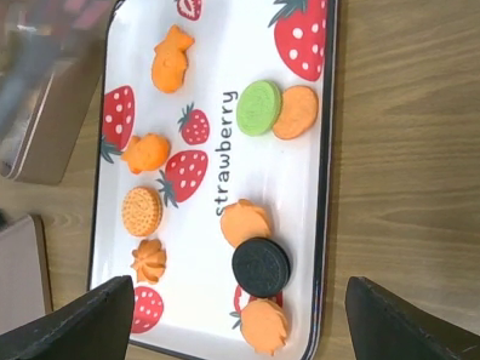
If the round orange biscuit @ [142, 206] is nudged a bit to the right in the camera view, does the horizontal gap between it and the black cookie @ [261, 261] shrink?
yes
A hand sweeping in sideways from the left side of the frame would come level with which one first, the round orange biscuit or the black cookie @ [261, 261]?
the round orange biscuit
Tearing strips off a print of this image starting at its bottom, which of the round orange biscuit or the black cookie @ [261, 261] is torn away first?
the black cookie
